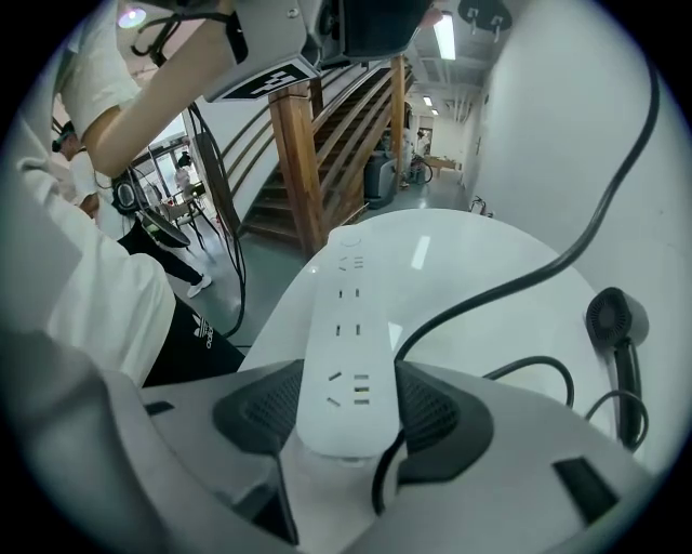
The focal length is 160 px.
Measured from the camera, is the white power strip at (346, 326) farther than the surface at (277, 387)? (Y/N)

Y

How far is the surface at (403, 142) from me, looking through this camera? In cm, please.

Approximately 205.4 cm

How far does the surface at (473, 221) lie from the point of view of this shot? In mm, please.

Approximately 283 mm

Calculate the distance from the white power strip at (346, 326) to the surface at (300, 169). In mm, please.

Approximately 1006 mm

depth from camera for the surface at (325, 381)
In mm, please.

Approximately 87 mm

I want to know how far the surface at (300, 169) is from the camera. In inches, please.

Approximately 31.7 in

